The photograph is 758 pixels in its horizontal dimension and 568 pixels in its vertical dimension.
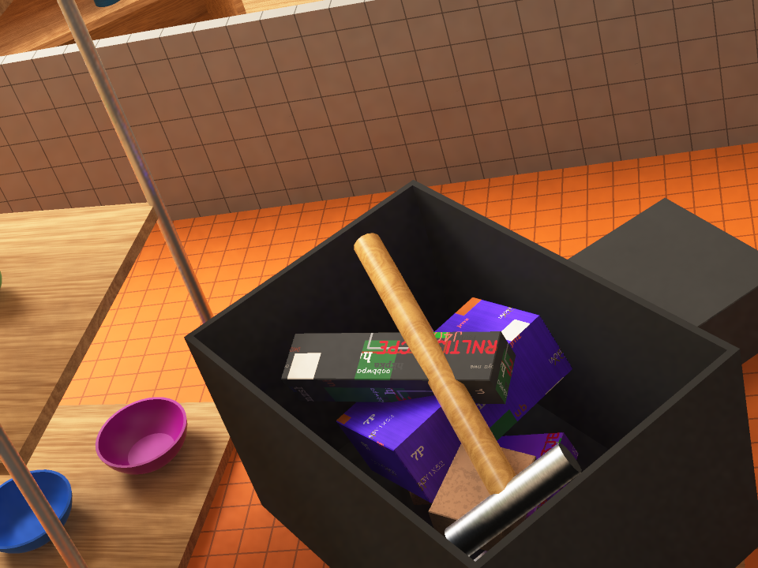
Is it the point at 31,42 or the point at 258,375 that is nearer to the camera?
the point at 258,375

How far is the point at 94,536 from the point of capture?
4.217 ft

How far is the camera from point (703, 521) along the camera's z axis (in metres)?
1.033

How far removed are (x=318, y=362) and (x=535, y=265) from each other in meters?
0.200

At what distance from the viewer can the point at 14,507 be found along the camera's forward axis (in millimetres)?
1330

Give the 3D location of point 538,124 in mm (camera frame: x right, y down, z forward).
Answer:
(181, -182, 1536)

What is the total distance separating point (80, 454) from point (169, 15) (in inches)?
60.02

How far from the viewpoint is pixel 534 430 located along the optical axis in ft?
4.137

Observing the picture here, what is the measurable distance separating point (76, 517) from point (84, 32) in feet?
1.583

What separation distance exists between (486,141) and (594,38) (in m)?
0.181

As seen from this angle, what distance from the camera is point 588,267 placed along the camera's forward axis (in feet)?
4.266

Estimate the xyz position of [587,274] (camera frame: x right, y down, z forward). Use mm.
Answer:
(166, -8, 1075)

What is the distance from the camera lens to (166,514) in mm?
1283

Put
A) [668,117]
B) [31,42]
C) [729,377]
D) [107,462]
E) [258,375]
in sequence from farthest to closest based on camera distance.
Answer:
1. [31,42]
2. [668,117]
3. [107,462]
4. [258,375]
5. [729,377]

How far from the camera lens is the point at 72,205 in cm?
170.2

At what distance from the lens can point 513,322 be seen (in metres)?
1.122

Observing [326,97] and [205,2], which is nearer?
[326,97]
